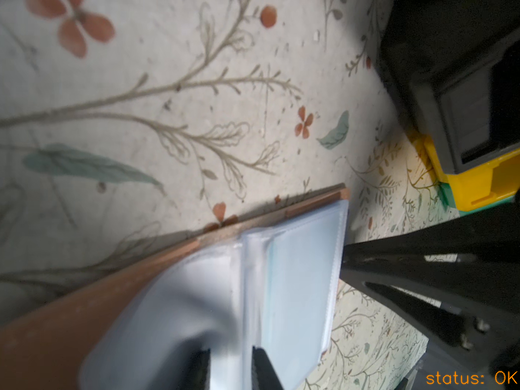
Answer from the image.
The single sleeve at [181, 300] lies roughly 3cm from the fingertips.
